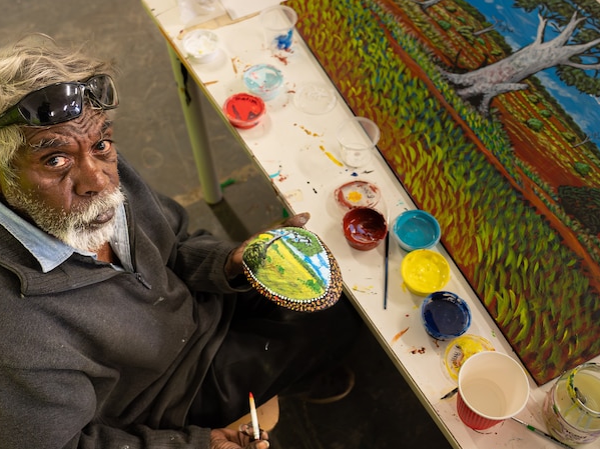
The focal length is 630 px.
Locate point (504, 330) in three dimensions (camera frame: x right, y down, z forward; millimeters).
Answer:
(424, 220, 1295)

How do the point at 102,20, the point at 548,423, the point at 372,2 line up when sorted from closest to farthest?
the point at 548,423 < the point at 372,2 < the point at 102,20

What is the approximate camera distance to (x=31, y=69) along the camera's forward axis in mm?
1163

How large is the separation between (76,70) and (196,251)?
548mm

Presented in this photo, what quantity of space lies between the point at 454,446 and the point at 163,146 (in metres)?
1.93

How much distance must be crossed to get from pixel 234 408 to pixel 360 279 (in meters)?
0.48

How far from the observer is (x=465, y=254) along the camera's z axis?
54.7 inches

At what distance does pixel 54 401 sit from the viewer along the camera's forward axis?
1.20 meters

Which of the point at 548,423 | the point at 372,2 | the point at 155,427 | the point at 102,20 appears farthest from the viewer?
the point at 102,20

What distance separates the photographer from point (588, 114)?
5.14 ft

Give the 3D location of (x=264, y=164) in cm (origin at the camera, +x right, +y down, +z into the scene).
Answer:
(-8, -15, 153)

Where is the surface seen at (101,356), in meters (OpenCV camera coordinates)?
(-0.41, 0.27, 1.33)

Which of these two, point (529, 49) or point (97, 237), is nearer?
point (97, 237)

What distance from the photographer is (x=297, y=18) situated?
1.76 metres

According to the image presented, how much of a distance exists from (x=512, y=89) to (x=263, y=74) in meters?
0.66

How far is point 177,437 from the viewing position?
1.42 meters

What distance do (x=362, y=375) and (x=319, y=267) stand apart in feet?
3.22

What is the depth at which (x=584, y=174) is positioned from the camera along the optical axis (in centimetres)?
147

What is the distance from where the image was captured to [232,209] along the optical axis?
101 inches

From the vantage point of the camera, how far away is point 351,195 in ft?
4.85

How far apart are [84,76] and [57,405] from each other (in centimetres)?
63

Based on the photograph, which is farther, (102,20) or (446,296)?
(102,20)
